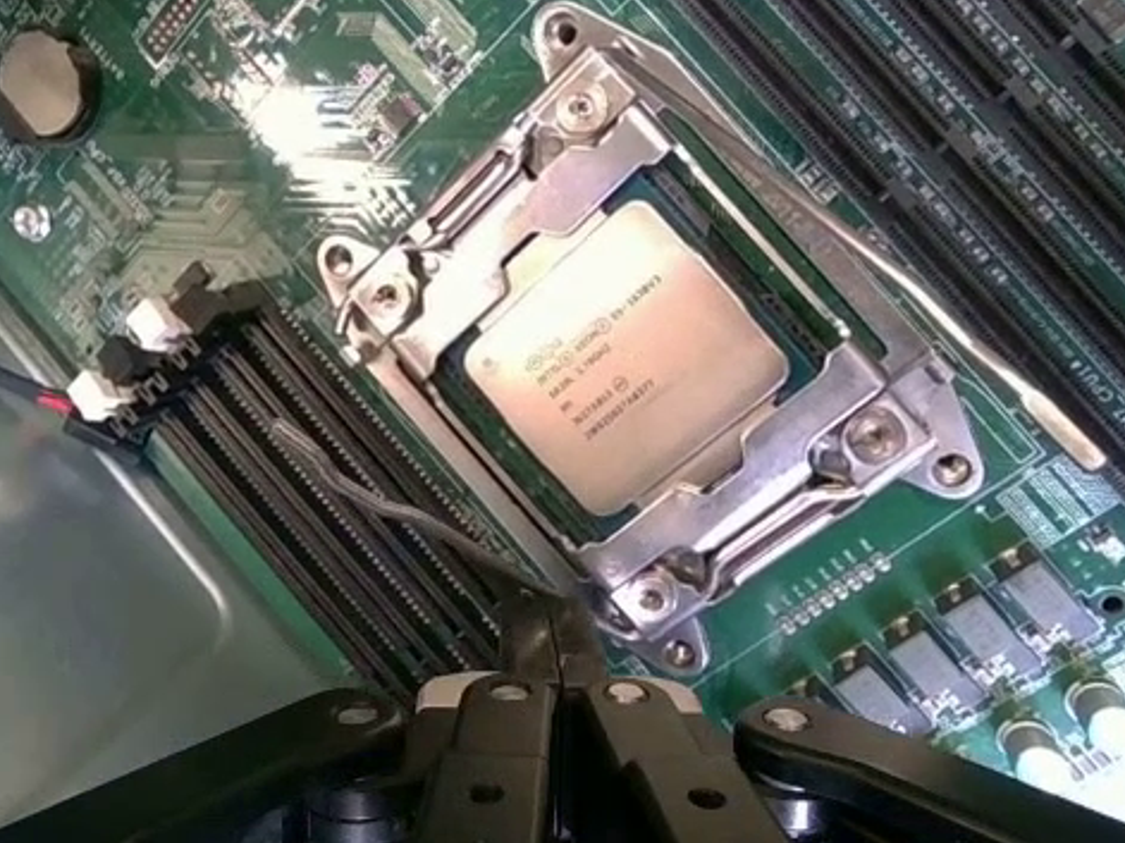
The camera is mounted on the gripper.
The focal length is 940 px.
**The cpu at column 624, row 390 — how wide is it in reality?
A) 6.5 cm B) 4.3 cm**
B

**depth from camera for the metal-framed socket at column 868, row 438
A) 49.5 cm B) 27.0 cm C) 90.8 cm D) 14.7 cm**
D

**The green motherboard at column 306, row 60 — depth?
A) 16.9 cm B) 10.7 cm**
A

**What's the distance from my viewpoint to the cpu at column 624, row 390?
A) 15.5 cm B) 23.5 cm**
A

